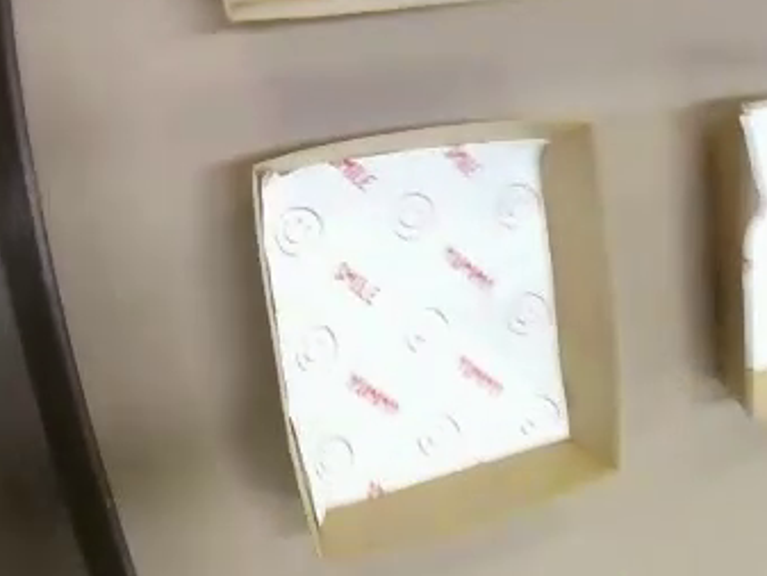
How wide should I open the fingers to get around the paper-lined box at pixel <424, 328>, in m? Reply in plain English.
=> For the paper-lined box at pixel <424, 328>, the width is 0.135 m.
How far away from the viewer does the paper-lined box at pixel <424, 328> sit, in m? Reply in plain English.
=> From the lens, the paper-lined box at pixel <424, 328> is about 0.320 m away.
